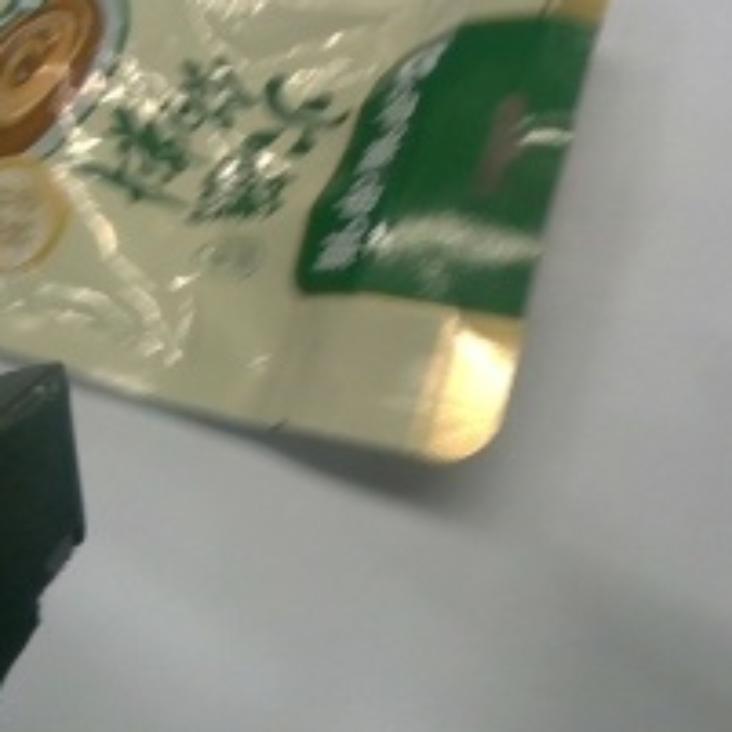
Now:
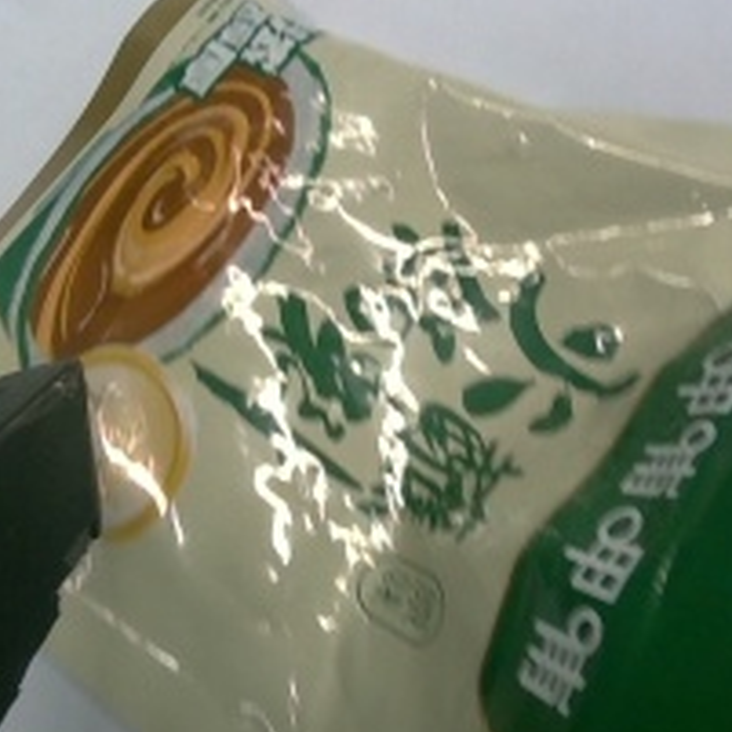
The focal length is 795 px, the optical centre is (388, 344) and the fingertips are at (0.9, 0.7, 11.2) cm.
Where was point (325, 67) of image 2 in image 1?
out of view
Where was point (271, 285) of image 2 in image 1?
[108, 105]
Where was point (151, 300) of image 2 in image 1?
[25, 126]
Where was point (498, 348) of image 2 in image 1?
[261, 116]
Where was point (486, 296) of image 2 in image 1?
[249, 91]
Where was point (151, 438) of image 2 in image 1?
[40, 205]
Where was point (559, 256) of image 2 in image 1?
[291, 62]
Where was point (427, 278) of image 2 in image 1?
[210, 87]
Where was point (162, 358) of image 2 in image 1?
[41, 157]
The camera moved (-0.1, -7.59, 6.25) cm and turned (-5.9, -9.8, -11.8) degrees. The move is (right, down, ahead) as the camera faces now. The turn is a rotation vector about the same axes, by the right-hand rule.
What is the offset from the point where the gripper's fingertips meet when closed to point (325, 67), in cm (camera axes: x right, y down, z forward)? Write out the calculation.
Match in image 1: out of view, so can't triangulate
Estimated depth: about 13.6 cm
Right of the camera = (x - centre x) * depth / focal length = (325 - 388) * 13.6 / 795 = -1.1 cm
Down from the camera = (y - centre y) * depth / focal length = (67 - 344) * 13.6 / 795 = -4.7 cm
Offset = (right, down, depth) - fingertips = (-1.1, -4.7, 13.6) - (0.9, 0.7, 11.2) = (-2.0, -5.4, 2.4) cm
Between the fingers? no
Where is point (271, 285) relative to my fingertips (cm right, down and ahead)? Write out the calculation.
Match in image 1: (108, 105)
Lens distortion: small
Without the rotation = (108, 105) rotated by (5.9, 9.8, 11.8) degrees = (307, -15)
Parallax in y = -15 - 285 = -300 px
Pixels from centre = -15 - 344 = -359 px
Depth = (focal length * move down - pixels from centre * move ahead) / parallax = (795 * (-7.59) - (-359) * 6.25) / (-300) = (-6034.05 - (-2243.75)) / (-300) = -3790.3 / (-300) = 12.6 cm
Right of the camera = (x - centre x) * depth / focal length = (271 - 388) * 12.6 / 795 = -1.9 cm
Down from the camera = (y - centre y) * depth / focal length = (285 - 344) * 12.6 / 795 = -0.9 cm
Offset = (right, down, depth) - fingertips = (-1.9, -0.9, 12.6) - (0.9, 0.7, 11.2) = (-2.8, -1.6, 1.4) cm
Between the fingers? no
